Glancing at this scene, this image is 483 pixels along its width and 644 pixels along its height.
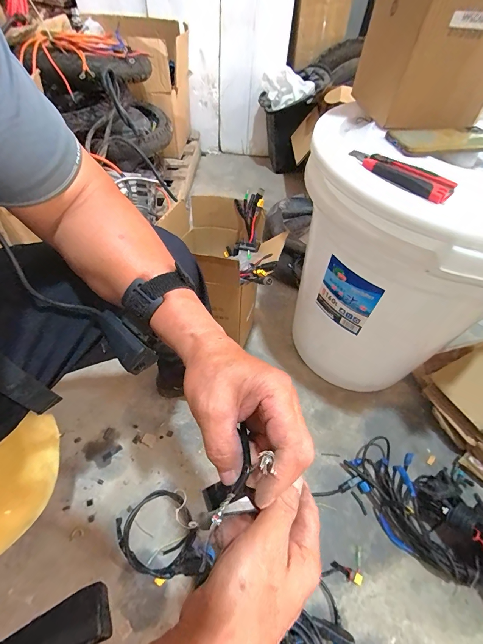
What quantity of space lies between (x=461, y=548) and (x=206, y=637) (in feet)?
2.078

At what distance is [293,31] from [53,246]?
5.123 feet

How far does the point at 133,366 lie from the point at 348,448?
0.596 m

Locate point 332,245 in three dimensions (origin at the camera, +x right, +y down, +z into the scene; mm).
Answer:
(159, -132, 524)

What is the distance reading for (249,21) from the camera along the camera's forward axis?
116.0 cm

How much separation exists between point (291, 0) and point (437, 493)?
164.1 centimetres

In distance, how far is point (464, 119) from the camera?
0.554 meters

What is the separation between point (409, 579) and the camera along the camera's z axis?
565 millimetres

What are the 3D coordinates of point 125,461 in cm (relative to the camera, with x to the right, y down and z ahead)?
(-25.8, 30.8, 66.9)

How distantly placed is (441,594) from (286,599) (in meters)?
0.600

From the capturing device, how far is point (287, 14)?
3.772ft

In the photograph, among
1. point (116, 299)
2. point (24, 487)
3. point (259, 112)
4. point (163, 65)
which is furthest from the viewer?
point (259, 112)

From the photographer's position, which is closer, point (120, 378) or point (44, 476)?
point (44, 476)

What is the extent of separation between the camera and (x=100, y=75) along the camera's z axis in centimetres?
77.4

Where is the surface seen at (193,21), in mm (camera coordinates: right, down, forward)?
(-184, -1162, 1168)

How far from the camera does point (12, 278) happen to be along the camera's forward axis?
35.1 cm

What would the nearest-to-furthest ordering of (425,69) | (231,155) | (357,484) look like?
(425,69) → (357,484) → (231,155)

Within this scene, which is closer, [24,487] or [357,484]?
[24,487]

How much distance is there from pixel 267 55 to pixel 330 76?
267mm

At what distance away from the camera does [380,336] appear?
1.996 feet

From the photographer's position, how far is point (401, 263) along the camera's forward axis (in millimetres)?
419

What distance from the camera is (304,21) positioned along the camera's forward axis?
1268mm
